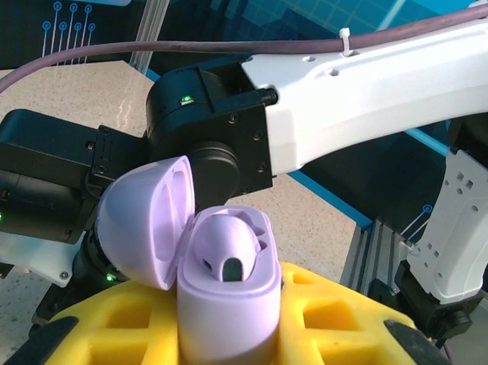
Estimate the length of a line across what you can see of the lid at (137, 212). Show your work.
Physical size ≈ 2.1 cm
Edges: (99, 201), (185, 226)
Apparent size = √((185 − 99)² + (226 − 201)²) = 90 px
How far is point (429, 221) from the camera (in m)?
0.352
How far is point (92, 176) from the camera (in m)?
0.173
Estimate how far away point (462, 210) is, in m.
0.303
